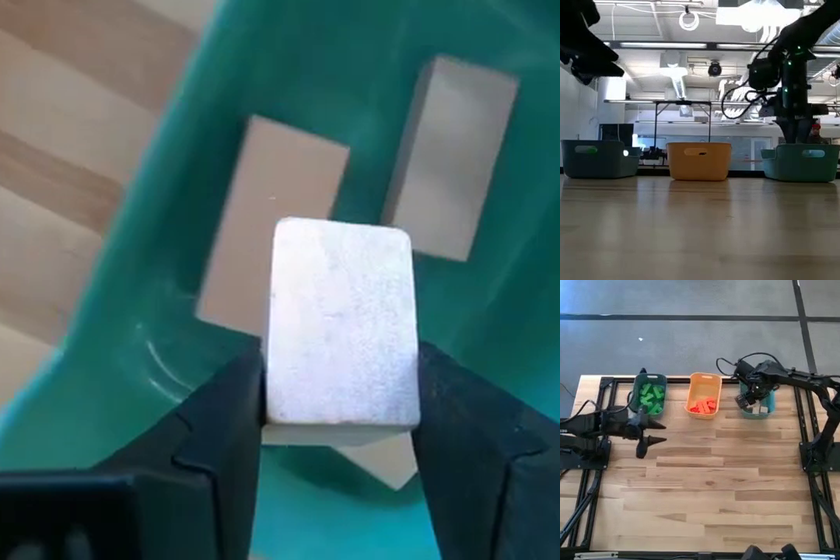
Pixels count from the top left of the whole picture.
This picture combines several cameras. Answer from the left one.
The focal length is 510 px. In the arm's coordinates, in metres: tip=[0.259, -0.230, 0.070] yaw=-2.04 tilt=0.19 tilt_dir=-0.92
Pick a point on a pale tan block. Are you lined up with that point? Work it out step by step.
Pale tan block: pixel (341, 319)
Going straight down, the gripper lands at: (332, 367)
Offset right in the picture ≈ 0.001 m
Offset up in the picture ≈ 0.012 m
Picture right, in the arm's axes = (cos(yaw), sin(yaw)) = (cos(-2.04), sin(-2.04)) = (-0.452, -0.892)
Picture up, in the arm's axes = (-sin(yaw), cos(yaw)) = (0.892, -0.452)
Move = offset right * picture right + offset up * picture up = 0.001 * (-0.452, -0.892) + 0.012 * (0.892, -0.452) = (0.010, -0.006) m
Goal = tip + move = (0.259, -0.230) + (0.010, -0.006) = (0.269, -0.236) m
Length of the move = sqrt(0.010^2 + (-0.006)^2) = 0.012 m
Lined up (within 0.02 m)? 0.012 < 0.02, so yes
